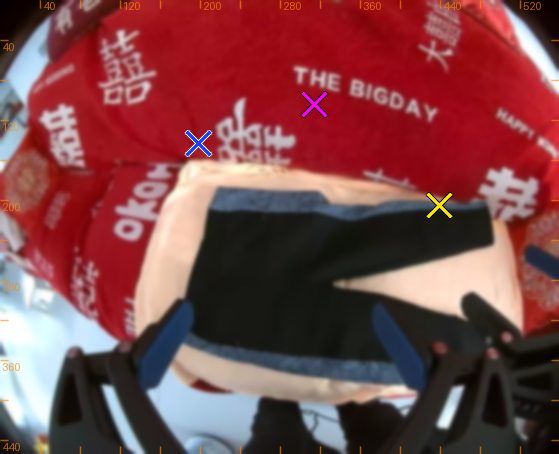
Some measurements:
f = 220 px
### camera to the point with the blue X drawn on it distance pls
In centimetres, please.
47.0 centimetres.

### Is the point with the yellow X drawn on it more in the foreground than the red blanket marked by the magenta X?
No.

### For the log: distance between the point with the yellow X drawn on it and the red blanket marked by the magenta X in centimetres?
41.6 centimetres.

